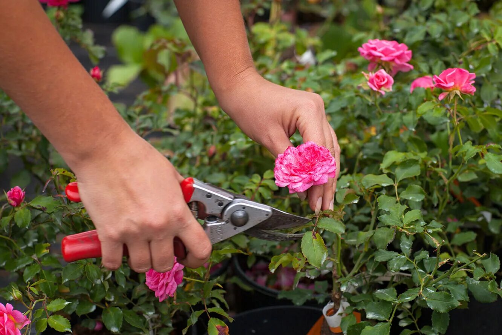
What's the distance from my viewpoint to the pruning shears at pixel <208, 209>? 72.9 cm, roughly.
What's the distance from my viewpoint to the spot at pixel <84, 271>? 81.2 cm, roughly.
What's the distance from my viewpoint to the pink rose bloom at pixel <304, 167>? 71.2 cm, roughly.
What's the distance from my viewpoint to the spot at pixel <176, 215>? 63.7 cm, roughly.
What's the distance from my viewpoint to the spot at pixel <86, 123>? 63.0 cm, roughly.
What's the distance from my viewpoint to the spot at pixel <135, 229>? 63.1 cm, roughly.
